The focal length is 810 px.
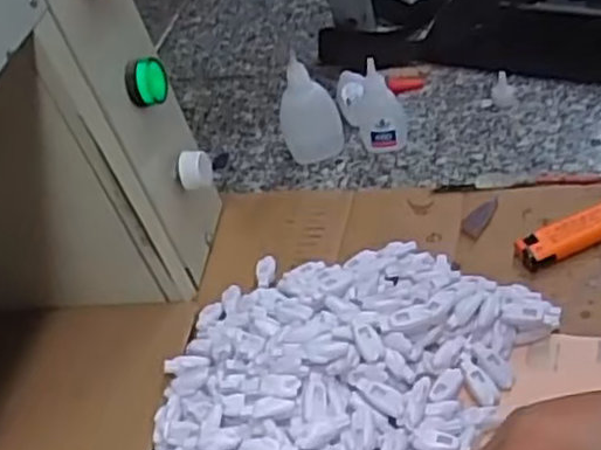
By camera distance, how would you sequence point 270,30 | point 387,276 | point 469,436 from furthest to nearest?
1. point 270,30
2. point 387,276
3. point 469,436

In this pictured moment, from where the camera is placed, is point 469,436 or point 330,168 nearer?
point 469,436

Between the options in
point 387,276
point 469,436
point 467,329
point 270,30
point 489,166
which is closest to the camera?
point 469,436

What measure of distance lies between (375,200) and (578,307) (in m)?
0.17

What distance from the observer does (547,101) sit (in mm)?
605

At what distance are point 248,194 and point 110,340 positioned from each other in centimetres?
15.9

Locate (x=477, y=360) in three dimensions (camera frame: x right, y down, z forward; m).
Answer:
(0.097, 0.074, 0.443)

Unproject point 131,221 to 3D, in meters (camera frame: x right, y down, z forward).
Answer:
(-0.098, -0.002, 0.478)

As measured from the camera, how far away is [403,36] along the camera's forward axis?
703mm

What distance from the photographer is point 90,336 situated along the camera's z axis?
52.5 centimetres

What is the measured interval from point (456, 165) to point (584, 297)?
15.6 cm

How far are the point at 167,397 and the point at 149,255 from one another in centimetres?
8.6

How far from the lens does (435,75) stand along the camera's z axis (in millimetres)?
661

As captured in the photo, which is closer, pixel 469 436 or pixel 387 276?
pixel 469 436

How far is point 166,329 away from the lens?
0.51 m

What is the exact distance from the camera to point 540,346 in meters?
0.45

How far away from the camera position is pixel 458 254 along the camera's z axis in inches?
20.50

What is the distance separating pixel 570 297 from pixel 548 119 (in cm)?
17.6

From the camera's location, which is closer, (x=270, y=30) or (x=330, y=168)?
(x=330, y=168)

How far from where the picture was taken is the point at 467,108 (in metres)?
0.63

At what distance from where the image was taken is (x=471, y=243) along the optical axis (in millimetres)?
522

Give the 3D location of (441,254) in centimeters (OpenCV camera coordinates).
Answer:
(9.0, 1.9, 51.6)

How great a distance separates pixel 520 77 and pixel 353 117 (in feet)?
0.44
